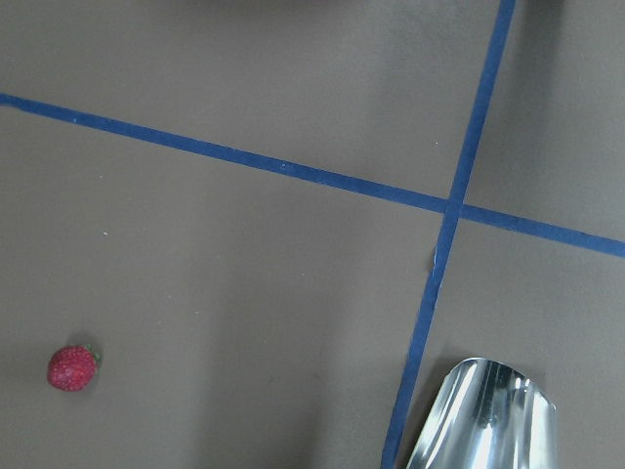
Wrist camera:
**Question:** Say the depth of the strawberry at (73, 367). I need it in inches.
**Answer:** 12.3 inches.

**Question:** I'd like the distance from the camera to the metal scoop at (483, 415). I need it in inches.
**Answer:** 11.4 inches.

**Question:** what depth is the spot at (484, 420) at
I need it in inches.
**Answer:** 11.4 inches.

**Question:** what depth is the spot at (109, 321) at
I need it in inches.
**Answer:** 13.1 inches.

